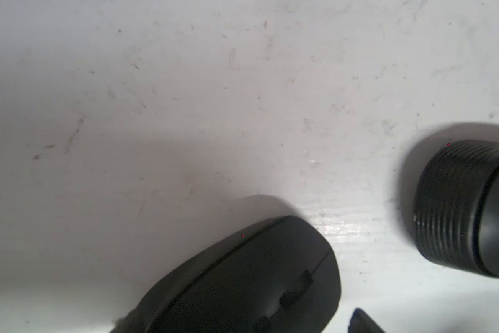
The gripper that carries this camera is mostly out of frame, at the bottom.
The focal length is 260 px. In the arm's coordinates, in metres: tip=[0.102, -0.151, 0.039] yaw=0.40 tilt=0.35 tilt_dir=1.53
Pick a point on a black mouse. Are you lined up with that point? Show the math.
Black mouse: pixel (237, 311)
Where the gripper would land: (242, 308)
Offset right in the picture: about -0.003 m
Offset up in the picture: about -0.001 m
Picture right, in the arm's axes = (cos(yaw), sin(yaw)) = (cos(0.40), sin(0.40)) = (0.921, 0.389)
Picture up, in the arm's axes = (-sin(yaw), cos(yaw)) = (-0.389, 0.921)
Move = offset right * picture right + offset up * picture up = -0.003 * (0.921, 0.389) + (-0.001) * (-0.389, 0.921) = (-0.002, -0.002) m
Target = tip + move = (0.102, -0.151) + (-0.002, -0.002) = (0.100, -0.153) m
Distance to move = sqrt((-0.002)^2 + (-0.002)^2) = 0.003 m
Lined up (within 0.02 m)? 0.003 < 0.02, so yes
